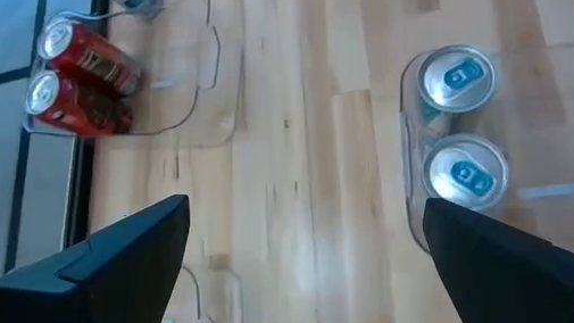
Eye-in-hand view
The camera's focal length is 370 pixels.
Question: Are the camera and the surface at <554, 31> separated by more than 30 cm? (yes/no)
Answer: yes

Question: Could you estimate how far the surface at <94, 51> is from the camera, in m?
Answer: 0.441 m

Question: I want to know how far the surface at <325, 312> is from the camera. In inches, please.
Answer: 15.2 in

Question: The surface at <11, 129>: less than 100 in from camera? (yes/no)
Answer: yes

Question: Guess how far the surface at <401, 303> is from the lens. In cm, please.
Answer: 36.5 cm

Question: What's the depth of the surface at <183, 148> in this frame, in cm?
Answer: 48.5 cm

